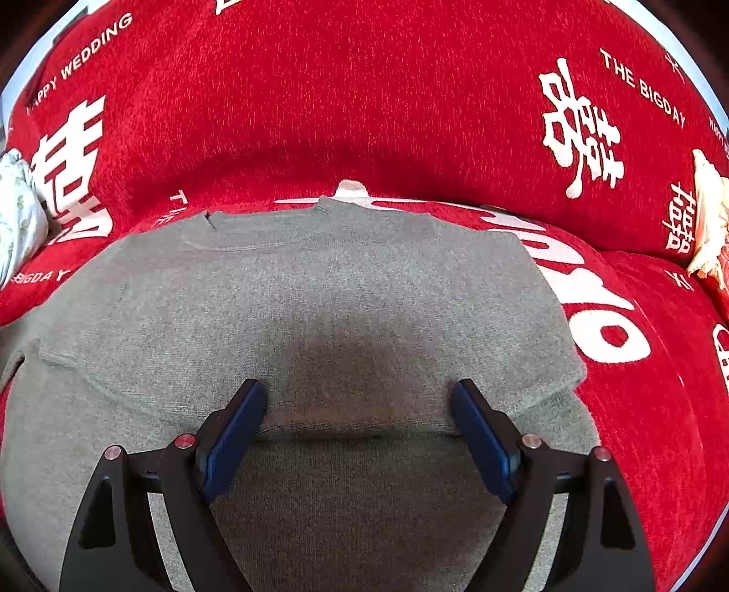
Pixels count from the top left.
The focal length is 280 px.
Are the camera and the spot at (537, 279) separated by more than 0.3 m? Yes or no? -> No.
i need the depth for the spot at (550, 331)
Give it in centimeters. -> The spot at (550, 331) sits 13.2 cm from the camera.
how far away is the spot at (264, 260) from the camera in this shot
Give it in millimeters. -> The depth of the spot at (264, 260) is 196 mm.
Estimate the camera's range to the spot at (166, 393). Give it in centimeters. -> Looking through the camera, the spot at (166, 393) is about 11.5 cm away.
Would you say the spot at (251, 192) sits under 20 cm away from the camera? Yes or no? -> No.
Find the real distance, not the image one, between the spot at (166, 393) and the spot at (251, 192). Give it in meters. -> Measured point to point, the spot at (166, 393) and the spot at (251, 192) are 0.282 m apart.
